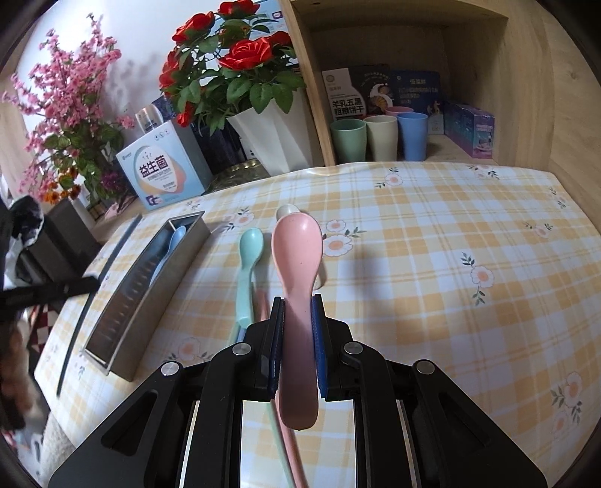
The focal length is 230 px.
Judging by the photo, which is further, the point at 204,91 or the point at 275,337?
the point at 204,91

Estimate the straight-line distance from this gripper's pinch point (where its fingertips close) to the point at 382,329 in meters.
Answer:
0.10

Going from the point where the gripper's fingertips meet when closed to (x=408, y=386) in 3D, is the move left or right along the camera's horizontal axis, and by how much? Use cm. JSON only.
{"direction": "right", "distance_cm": 3.7}

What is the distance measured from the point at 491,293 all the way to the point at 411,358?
0.11 metres

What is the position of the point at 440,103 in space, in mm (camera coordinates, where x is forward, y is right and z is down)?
(478, 420, -424)

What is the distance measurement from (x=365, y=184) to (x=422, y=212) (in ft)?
0.38

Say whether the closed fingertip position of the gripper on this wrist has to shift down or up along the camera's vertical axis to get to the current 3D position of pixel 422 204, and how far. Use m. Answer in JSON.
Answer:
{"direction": "up", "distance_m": 0.102}

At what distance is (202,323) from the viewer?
0.790ft

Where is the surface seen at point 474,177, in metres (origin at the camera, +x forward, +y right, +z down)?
(0.314, 0.322, -0.130)

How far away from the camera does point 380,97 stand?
46.2cm

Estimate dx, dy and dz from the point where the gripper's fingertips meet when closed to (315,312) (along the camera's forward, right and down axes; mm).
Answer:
(-24, 8, -7)

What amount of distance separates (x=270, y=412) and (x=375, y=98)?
0.64 meters

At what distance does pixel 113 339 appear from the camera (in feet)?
0.80

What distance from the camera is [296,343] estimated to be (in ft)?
0.34

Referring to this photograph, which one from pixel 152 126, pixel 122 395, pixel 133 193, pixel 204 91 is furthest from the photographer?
pixel 133 193

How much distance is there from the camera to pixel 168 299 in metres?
0.28

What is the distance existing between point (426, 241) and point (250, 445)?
0.28 meters

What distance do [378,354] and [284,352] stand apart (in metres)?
0.04

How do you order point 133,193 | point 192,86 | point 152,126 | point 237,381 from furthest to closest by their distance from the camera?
point 133,193 → point 152,126 → point 192,86 → point 237,381

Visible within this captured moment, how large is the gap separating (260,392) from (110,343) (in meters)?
0.33

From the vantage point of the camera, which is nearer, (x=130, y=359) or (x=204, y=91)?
(x=130, y=359)

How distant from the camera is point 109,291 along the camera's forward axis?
345 millimetres

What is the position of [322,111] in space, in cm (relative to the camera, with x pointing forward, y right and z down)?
(34.1, 4.4, -23.2)

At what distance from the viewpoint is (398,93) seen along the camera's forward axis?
0.48m

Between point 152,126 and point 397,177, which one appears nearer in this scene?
point 397,177

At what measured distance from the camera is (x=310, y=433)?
0.14 metres

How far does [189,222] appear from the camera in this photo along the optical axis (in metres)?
0.38
